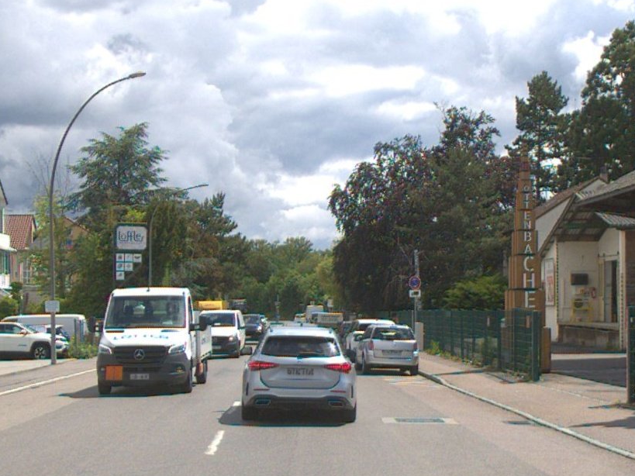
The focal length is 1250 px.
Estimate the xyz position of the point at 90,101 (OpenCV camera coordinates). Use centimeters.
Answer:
(-819, -467, 4551)

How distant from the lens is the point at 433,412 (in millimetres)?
22363

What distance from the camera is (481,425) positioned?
64.3 feet

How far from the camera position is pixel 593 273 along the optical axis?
6272 centimetres

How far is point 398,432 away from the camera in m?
18.2

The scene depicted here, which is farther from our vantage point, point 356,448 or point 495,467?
point 356,448

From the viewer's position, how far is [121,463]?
1387 cm

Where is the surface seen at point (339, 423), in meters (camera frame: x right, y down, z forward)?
(0.35, 2.78, 19.55)

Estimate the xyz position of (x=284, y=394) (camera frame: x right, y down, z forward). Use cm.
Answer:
(-49, 220, 1839)

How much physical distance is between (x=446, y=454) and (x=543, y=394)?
12253 millimetres

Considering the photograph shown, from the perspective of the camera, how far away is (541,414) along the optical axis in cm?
2171

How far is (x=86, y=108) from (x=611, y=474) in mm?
34971

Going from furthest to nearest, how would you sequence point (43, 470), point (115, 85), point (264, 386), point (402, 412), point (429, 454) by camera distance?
point (115, 85) > point (402, 412) > point (264, 386) > point (429, 454) > point (43, 470)

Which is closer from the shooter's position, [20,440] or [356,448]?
[356,448]

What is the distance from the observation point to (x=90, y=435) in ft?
57.0

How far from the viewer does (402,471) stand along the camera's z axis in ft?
43.3

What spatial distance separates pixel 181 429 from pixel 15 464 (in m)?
4.52

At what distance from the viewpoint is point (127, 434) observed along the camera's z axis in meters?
17.5

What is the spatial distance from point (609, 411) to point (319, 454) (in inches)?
336

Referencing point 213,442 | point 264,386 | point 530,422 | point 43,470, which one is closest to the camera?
point 43,470

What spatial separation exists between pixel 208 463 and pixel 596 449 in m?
5.51

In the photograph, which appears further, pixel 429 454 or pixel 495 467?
pixel 429 454

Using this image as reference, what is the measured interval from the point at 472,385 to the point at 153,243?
162 feet
